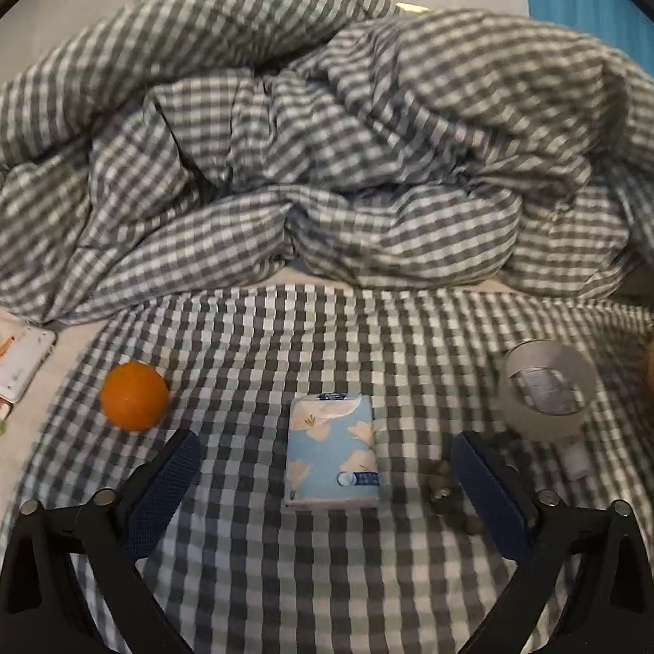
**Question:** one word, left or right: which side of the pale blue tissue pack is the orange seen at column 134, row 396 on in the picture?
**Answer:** left

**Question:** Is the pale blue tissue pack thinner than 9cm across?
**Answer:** yes

